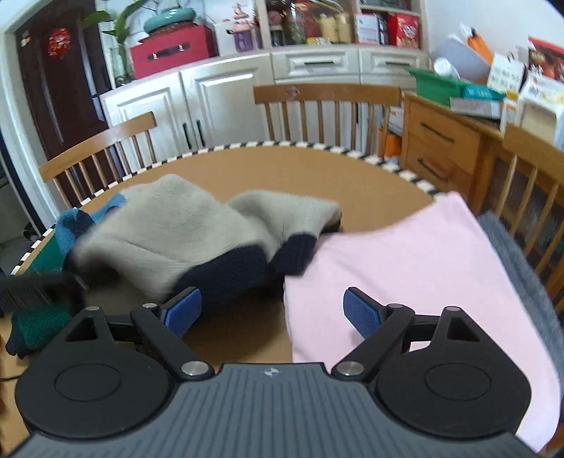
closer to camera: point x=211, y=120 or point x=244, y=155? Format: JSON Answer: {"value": "point x=244, y=155"}
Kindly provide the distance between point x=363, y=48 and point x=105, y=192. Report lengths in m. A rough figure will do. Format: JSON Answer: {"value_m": 1.20}
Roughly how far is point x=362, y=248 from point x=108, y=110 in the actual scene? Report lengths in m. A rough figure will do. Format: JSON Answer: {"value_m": 1.31}
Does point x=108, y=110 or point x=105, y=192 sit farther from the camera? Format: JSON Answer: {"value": "point x=108, y=110"}
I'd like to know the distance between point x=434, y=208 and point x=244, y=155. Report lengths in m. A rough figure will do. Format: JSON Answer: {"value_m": 0.43}
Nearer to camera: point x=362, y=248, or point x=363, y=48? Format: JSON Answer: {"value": "point x=362, y=248"}
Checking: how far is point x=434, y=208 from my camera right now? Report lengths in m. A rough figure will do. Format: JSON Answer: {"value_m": 0.23}
